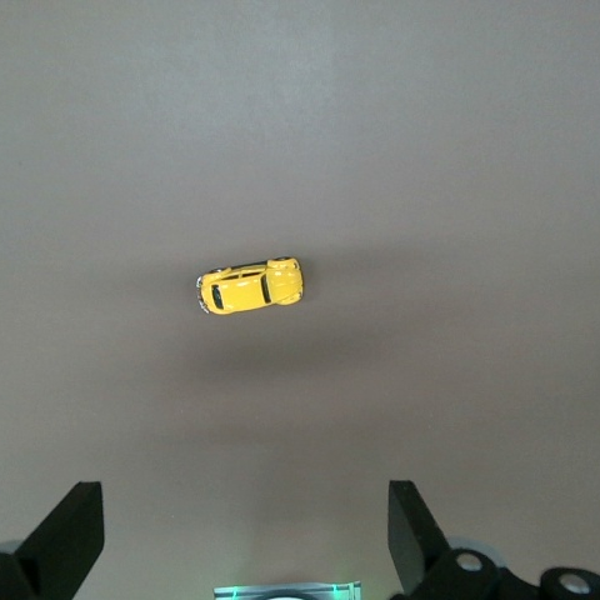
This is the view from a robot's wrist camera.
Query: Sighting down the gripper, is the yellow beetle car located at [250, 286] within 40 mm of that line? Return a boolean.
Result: False
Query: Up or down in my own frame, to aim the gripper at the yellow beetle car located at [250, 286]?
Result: Up
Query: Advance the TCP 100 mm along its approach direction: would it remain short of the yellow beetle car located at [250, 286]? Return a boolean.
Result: True
